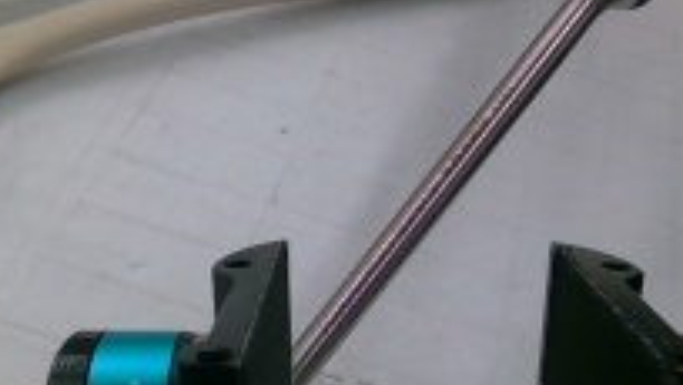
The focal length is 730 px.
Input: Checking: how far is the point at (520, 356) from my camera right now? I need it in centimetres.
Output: The point at (520, 356) is at a depth of 18.8 cm.
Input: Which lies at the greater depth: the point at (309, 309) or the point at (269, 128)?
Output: Between the point at (269, 128) and the point at (309, 309), the one that lies farther from the camera is the point at (269, 128).
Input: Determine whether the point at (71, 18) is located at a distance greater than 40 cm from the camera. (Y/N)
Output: N.
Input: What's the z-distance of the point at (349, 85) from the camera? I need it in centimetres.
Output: The depth at the point at (349, 85) is 24.5 cm.
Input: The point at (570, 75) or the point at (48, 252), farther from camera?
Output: Between the point at (570, 75) and the point at (48, 252), the object deeper in the scene is the point at (570, 75).
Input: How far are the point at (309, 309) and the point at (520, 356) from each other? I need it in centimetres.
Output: The distance separating the point at (309, 309) and the point at (520, 356) is roughly 5.7 cm.
